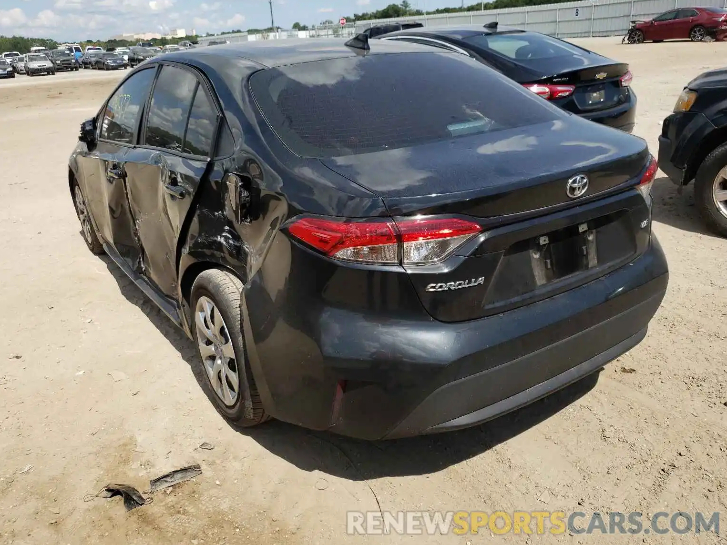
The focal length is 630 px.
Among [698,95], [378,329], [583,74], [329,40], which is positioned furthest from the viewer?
[583,74]

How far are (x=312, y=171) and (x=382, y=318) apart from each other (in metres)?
0.63

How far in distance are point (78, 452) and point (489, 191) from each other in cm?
231

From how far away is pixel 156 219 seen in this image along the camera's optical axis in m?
3.54

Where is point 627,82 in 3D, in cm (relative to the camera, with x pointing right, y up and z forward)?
(277, 200, 660)

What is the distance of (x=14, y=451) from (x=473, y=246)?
247 centimetres

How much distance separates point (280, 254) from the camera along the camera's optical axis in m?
2.39

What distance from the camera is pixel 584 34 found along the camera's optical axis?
136 feet

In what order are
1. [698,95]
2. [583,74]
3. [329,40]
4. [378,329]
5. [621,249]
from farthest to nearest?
[583,74]
[698,95]
[329,40]
[621,249]
[378,329]

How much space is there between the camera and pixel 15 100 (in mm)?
23621

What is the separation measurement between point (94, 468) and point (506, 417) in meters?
1.97

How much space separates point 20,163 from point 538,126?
983 centimetres

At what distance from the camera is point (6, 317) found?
4.54 m

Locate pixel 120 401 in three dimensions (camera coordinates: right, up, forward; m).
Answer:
(-1.33, -0.71, 3.42)

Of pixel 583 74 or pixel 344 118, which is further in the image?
pixel 583 74

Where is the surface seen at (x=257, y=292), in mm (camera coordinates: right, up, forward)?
(-427, -82, 2526)

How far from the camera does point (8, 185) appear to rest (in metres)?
8.61

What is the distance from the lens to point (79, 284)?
16.6ft

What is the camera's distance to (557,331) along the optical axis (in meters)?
2.43

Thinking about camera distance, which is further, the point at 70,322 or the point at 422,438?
the point at 70,322

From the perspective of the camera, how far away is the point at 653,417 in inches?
118

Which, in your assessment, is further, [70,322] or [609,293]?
[70,322]

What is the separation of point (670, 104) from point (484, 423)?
32.7 ft
